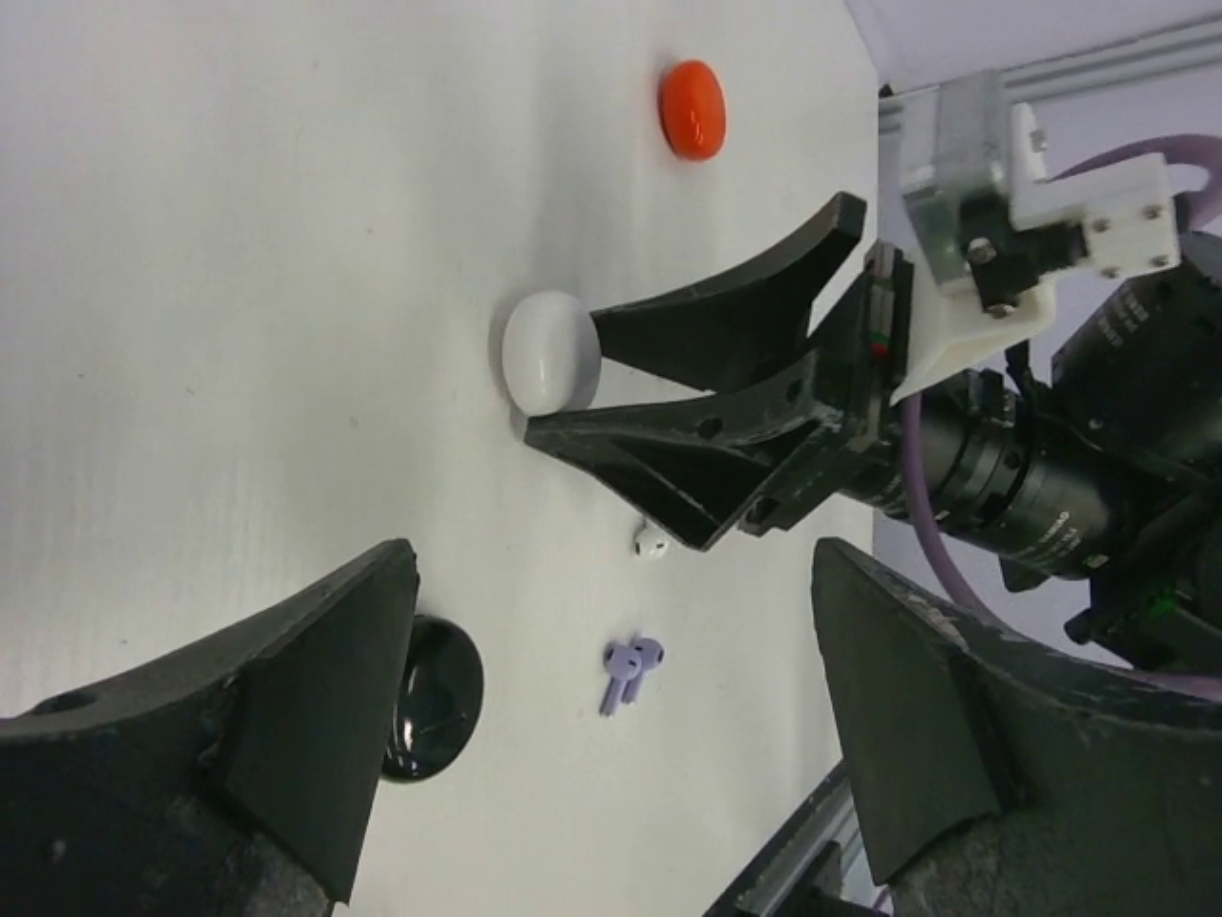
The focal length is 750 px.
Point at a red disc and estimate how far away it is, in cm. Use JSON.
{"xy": [690, 96], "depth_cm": 37.2}
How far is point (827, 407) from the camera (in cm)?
19.8
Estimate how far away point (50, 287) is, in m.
0.152
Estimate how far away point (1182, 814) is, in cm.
5.4
